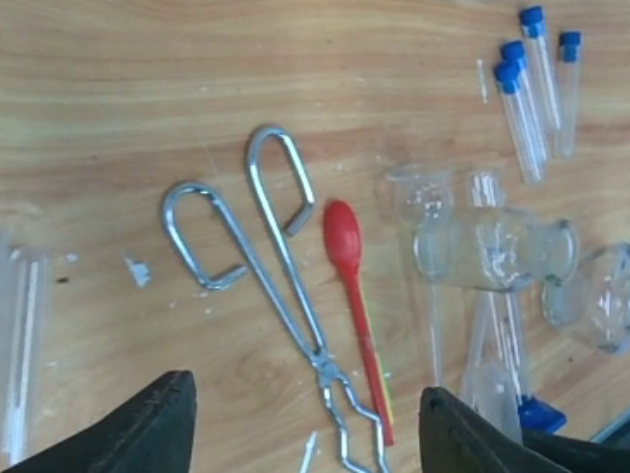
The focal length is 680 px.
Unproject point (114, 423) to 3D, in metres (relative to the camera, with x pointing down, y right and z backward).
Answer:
(0.031, -0.033, -0.108)

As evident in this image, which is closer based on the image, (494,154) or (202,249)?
(202,249)

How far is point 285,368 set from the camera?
32.4 centimetres

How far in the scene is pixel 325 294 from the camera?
1.114ft

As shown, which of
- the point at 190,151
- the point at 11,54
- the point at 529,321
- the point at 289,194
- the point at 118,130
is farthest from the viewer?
the point at 529,321

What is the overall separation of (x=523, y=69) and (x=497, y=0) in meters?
0.045

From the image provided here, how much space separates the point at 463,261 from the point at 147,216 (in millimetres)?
175

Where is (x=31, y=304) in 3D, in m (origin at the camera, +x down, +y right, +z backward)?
(0.025, -0.102, -0.240)

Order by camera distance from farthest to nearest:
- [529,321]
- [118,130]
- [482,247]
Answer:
[529,321]
[482,247]
[118,130]

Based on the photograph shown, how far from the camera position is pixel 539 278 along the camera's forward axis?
34.1 centimetres

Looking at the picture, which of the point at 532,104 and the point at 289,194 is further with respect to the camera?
the point at 532,104

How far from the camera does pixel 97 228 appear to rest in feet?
0.840

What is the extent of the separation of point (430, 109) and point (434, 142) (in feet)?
0.060

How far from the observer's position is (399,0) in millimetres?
367

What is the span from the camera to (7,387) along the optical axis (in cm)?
23.4

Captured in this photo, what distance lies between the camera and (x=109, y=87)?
0.846 feet

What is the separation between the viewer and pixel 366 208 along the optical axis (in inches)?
14.04

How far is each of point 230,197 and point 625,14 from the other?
40.7 centimetres

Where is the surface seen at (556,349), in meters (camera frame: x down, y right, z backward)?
(0.086, 0.184, -0.510)

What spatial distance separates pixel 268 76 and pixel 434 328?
0.182 metres

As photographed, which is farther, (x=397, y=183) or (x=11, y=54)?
(x=397, y=183)

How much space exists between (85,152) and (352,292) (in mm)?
153

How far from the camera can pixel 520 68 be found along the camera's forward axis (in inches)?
17.08
